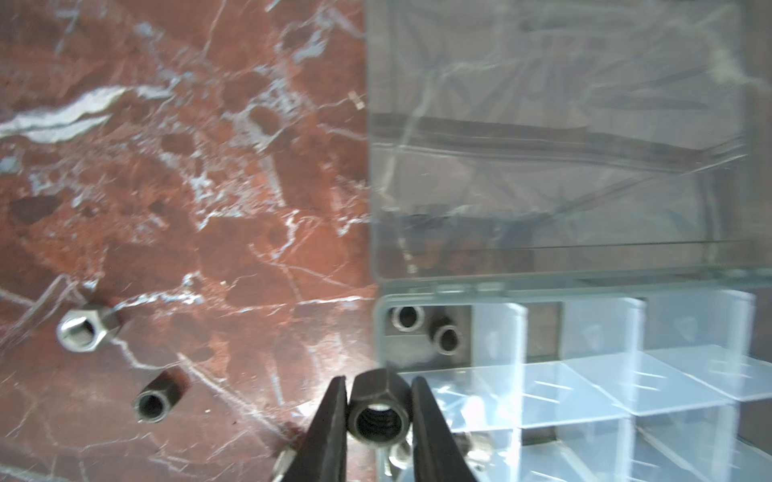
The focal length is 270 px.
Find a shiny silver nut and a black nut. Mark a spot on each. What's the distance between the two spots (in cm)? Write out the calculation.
Shiny silver nut: at (89, 325), depth ≈ 16.7 cm
Black nut: at (379, 404), depth ≈ 8.6 cm
Offset in the image plane ≈ 18.0 cm
Depth offset = 16.7 - 8.6 = 8.1 cm
Straight-line distance = √(offset in the image plane² + depth offset²) = √(18.0² + 8.1²) = 19.7 cm
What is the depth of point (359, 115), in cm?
17.8
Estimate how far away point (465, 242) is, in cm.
19.4
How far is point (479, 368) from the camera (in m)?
0.191
